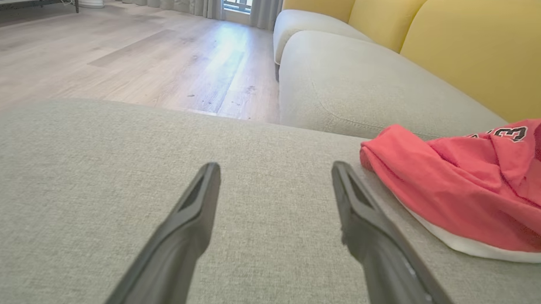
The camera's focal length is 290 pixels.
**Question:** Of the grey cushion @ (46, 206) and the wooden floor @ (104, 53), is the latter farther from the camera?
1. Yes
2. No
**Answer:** 1. Yes

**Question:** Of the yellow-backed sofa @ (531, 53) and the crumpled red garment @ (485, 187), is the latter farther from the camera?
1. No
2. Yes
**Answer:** 1. No

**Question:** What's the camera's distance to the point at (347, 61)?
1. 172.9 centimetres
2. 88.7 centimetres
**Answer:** 2. 88.7 centimetres

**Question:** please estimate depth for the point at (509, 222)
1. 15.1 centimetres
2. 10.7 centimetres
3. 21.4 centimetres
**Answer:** 3. 21.4 centimetres

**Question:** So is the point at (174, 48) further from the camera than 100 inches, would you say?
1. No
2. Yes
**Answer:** 1. No

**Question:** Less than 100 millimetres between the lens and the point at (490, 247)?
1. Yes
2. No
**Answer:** 2. No

